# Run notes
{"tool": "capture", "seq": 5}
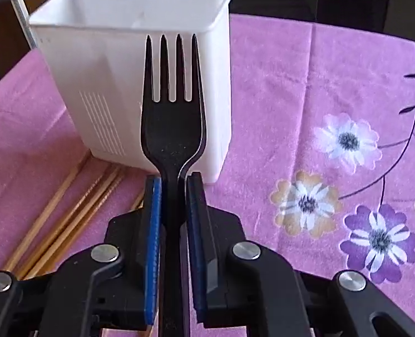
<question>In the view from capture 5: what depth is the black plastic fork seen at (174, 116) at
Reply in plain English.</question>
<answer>It's about 137 mm away.</answer>
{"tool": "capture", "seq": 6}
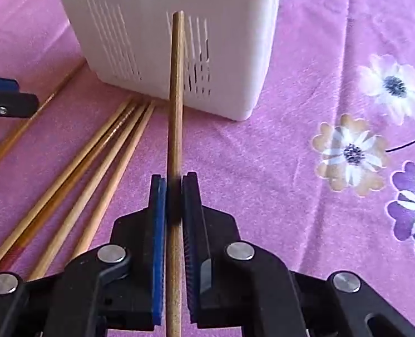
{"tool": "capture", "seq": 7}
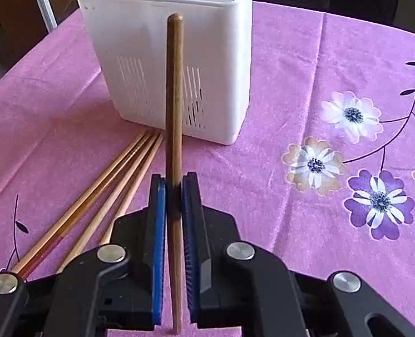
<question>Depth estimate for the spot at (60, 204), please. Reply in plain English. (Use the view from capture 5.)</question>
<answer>About 302 mm.</answer>
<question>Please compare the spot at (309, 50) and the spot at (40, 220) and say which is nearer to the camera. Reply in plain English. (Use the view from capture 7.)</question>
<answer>The closer one is the spot at (40, 220).</answer>
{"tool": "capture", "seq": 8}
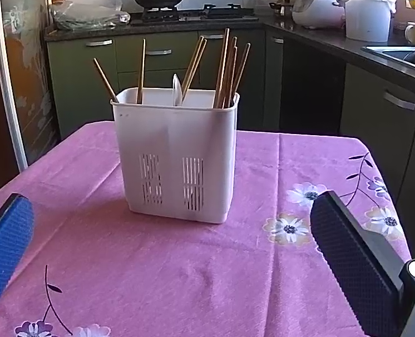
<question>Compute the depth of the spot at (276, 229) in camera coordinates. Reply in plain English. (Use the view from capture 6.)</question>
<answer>The depth is 217 mm.</answer>
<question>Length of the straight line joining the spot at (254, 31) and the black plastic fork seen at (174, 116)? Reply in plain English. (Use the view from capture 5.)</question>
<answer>~363 mm</answer>
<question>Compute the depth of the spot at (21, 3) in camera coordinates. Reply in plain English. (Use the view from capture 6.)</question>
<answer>327 mm or so.</answer>
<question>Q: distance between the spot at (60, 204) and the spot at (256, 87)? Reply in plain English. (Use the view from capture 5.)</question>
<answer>About 243 mm.</answer>
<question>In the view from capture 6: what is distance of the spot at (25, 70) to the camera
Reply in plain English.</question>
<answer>280 mm from the camera.</answer>
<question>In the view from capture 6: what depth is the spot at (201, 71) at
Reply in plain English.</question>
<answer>The depth is 206 mm.</answer>
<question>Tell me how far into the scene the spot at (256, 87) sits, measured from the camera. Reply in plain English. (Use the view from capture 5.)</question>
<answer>It's about 377 mm away.</answer>
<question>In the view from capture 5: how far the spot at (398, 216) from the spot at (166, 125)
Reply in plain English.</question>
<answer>It's about 237 mm.</answer>
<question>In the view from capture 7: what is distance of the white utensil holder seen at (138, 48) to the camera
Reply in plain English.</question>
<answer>265 mm or so.</answer>
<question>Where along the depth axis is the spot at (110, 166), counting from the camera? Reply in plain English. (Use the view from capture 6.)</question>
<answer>239 mm or so.</answer>
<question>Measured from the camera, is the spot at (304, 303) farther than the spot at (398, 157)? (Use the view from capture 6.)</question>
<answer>No.</answer>
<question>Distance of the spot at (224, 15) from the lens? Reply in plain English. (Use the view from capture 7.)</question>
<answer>Estimated at 213 mm.</answer>
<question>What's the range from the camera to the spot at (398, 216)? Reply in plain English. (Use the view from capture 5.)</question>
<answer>Depth: 269 mm.</answer>
